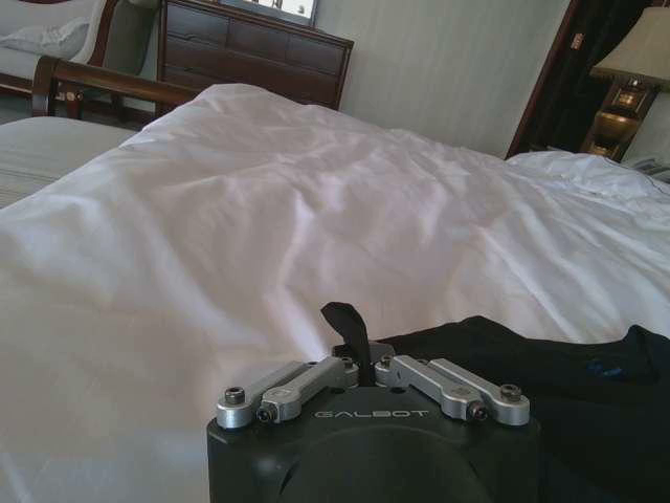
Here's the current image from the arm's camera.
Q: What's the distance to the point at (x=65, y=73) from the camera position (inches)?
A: 47.1in
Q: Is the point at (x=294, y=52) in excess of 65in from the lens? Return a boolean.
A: true
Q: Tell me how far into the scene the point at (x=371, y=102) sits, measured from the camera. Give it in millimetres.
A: 3234mm
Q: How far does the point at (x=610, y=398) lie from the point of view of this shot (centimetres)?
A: 28.7cm
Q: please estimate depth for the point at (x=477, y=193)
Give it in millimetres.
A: 741mm
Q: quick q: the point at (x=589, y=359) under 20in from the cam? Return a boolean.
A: true
